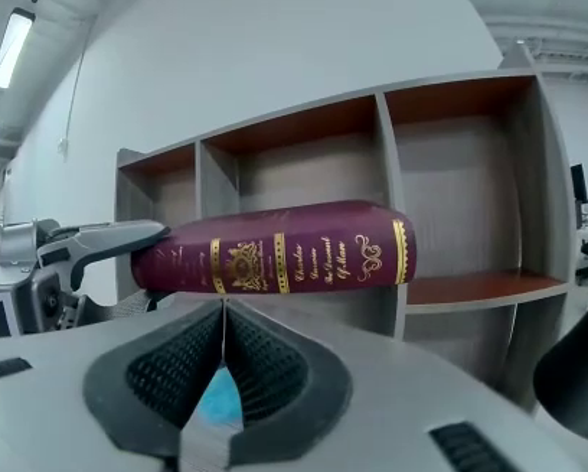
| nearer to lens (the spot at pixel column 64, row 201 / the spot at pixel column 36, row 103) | The spot at pixel column 64, row 201 |
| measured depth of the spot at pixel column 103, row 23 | 67.2 cm |
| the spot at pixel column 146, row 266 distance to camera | 14.2 cm |
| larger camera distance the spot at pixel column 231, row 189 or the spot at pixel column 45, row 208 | The spot at pixel column 45, row 208 |
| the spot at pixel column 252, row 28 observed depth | 43.9 cm |
